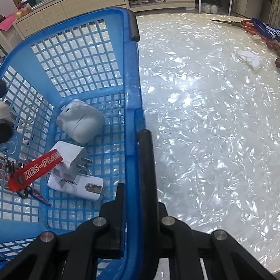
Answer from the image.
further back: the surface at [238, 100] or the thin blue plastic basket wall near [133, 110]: the surface at [238, 100]
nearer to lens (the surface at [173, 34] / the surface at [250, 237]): the surface at [250, 237]
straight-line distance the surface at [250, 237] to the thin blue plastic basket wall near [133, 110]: 0.216 m
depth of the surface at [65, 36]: 0.189 m
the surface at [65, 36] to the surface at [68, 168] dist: 0.181 m
